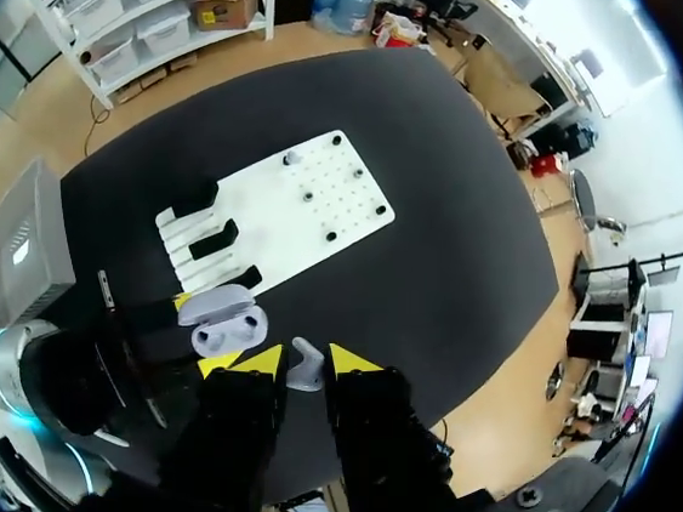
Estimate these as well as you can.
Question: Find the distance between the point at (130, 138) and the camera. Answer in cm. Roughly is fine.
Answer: About 28 cm.

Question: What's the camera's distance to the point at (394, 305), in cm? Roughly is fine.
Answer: 35 cm, roughly.

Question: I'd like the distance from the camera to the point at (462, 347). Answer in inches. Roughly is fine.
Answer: Approximately 14 in.

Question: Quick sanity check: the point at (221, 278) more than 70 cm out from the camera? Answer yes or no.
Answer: No

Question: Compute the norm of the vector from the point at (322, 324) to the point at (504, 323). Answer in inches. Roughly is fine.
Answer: About 13 in apart.

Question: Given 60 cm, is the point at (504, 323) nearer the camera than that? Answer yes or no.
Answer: Yes

